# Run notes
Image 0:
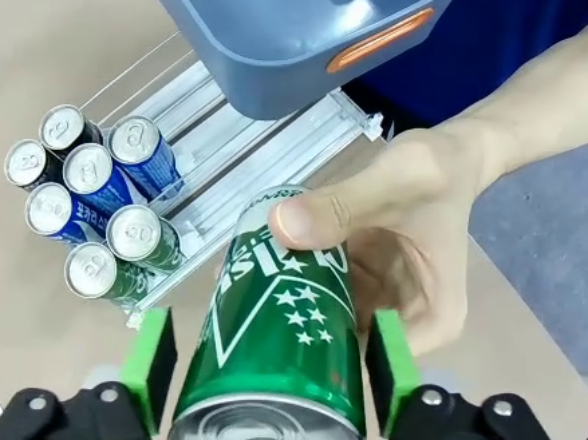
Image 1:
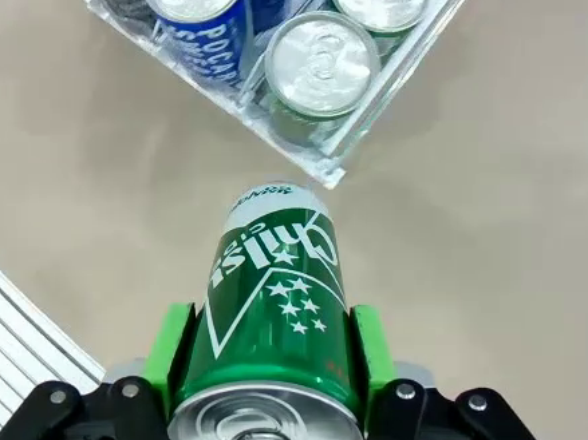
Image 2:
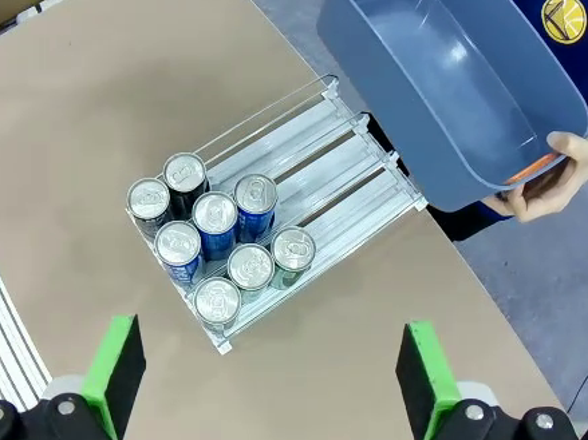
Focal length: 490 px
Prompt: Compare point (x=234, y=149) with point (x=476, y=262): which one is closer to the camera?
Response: point (x=234, y=149)

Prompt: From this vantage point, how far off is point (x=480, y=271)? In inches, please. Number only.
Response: 66.7

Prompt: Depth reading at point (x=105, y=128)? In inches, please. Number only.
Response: 27.7

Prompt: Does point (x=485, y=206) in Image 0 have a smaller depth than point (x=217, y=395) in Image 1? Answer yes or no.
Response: no

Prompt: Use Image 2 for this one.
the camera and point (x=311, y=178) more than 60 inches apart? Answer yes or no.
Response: no

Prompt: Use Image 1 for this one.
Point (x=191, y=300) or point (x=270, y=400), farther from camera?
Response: point (x=191, y=300)

